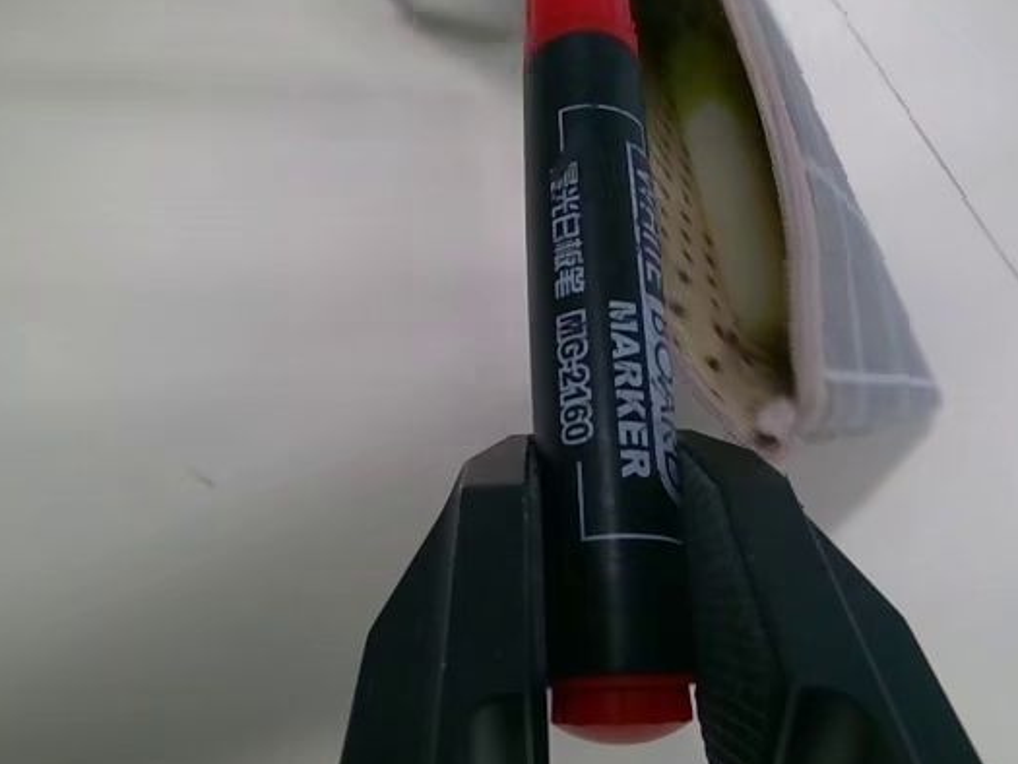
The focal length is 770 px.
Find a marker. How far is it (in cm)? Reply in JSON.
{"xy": [604, 367], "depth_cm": 8.9}
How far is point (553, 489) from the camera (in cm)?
8.7
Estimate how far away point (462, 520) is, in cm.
7.3
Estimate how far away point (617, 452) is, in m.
0.09
